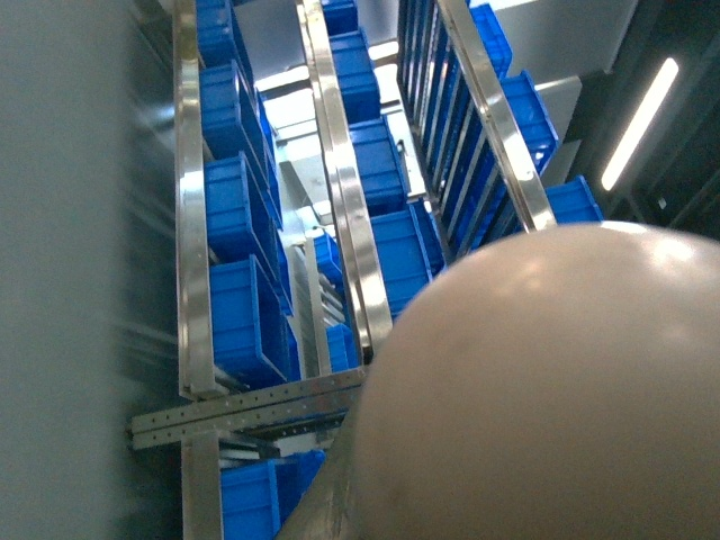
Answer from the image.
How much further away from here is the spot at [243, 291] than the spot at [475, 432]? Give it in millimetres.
1450 millimetres
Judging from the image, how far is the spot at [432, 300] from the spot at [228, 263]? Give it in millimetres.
1567 millimetres
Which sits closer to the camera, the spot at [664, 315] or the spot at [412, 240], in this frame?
The spot at [664, 315]
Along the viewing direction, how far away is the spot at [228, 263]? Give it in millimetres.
1572 millimetres
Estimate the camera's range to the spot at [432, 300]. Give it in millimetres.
88 millimetres
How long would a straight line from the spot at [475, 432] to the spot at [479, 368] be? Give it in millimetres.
10 millimetres
